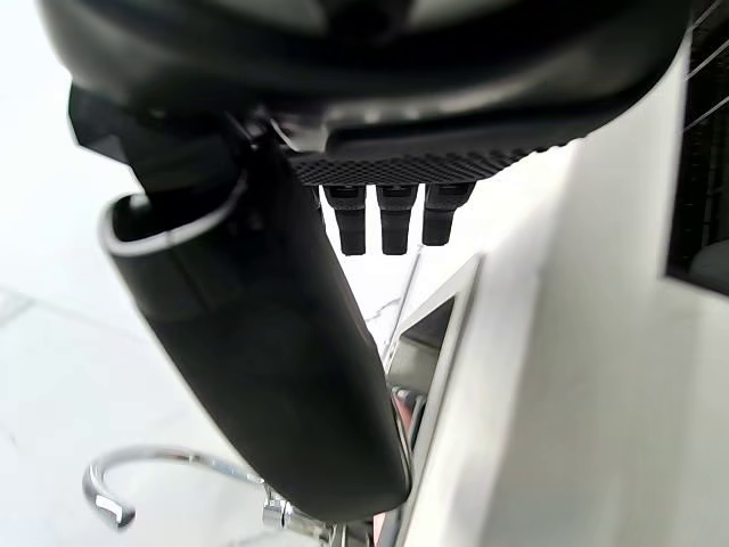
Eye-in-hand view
At what distance from the camera does the point at (715, 513) appear, in mm? Tell me briefly. Answer: I'd estimate 103 mm.
Camera distance of the point at (449, 79), in mm? Tell me briefly. Answer: I'd estimate 45 mm.
I'd like the distance from the camera to the point at (622, 457). (Unit: mm) Tell me briefly. Answer: Estimated at 105 mm.
Along the viewing direction, how far away is the point at (259, 148), in mm? Tell me briefly. Answer: Looks like 52 mm.
Report the depth value at the point at (475, 523). (Unit: mm) Tell me briefly. Answer: About 113 mm.
Work out how far the point at (326, 270) is from the camera's viewpoint. (Unit: mm) Tell me briefly. Answer: Roughly 60 mm.
depth from camera for the point at (334, 423)
(Unit: mm) Tell me briefly. Answer: Estimated at 66 mm.
